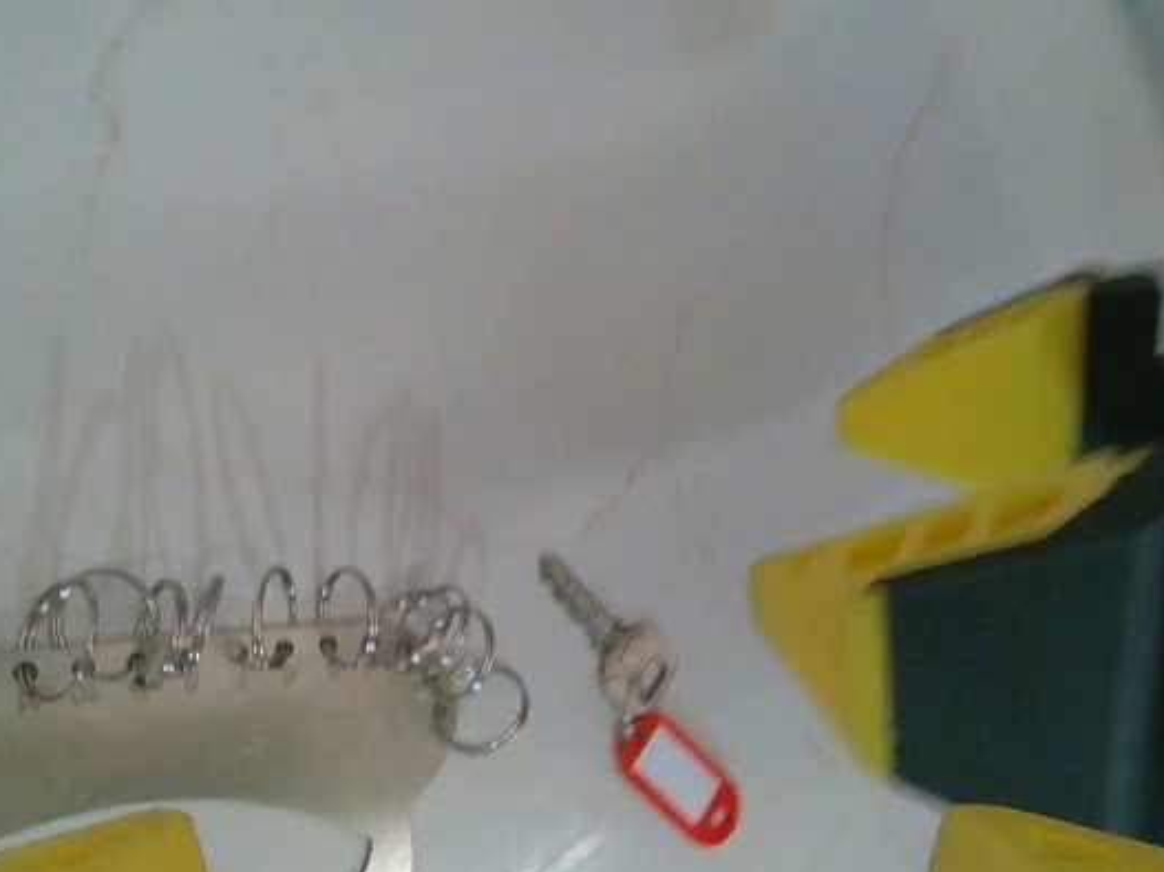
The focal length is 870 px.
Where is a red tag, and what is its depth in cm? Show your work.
Position in the image: (668, 767)
Endpoints: (654, 803), (706, 752)
Size in pixels = √((706 - 654)² + (803 - 752)²) = 73 px
True size ≈ 2.2 cm
Distance from the camera = focal length · true size / size in pixels = 870 · 2.2 / 73 = 26.2 cm
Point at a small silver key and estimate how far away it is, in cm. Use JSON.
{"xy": [637, 661], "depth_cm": 24.5}
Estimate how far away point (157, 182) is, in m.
0.20
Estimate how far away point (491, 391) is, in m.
0.23
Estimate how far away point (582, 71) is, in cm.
27.1
